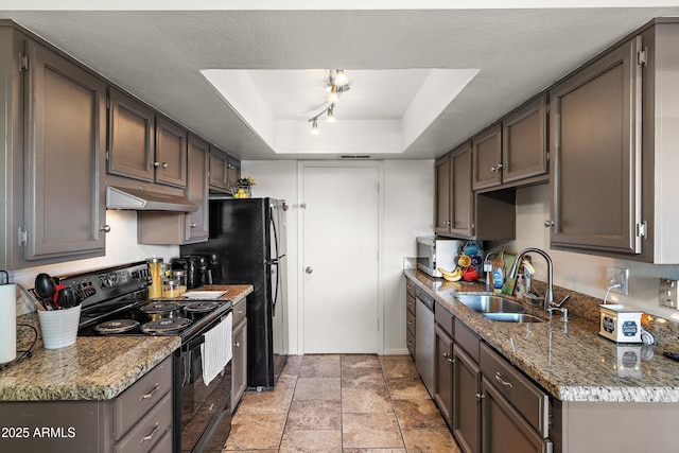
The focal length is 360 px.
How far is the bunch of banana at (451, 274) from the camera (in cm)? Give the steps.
Edges: (438, 272), (462, 271)
True span: about 21.4 cm
Span in the image = sqrt((462 - 438)^2 + (272 - 271)^2) = 24 px
Depth = focal length * true span / span in the image = 360 * 21.4 / 24 = 321.0 cm
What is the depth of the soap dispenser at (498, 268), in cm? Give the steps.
Edges: (500, 250), (500, 291)
True span: about 33.2 cm
Span in the image = 291 - 250 = 41 px
Depth = focal length * true span / span in the image = 360 * 33.2 / 41 = 291.5 cm
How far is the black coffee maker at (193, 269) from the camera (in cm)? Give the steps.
Edges: (172, 269), (210, 269)
True span: about 32.6 cm
Span in the image = 210 - 172 = 38 px
Depth = focal length * true span / span in the image = 360 * 32.6 / 38 = 308.8 cm
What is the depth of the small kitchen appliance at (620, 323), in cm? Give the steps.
Edges: (599, 323), (641, 323)
True span: about 18.5 cm
Span in the image = 641 - 599 = 42 px
Depth = focal length * true span / span in the image = 360 * 18.5 / 42 = 158.6 cm
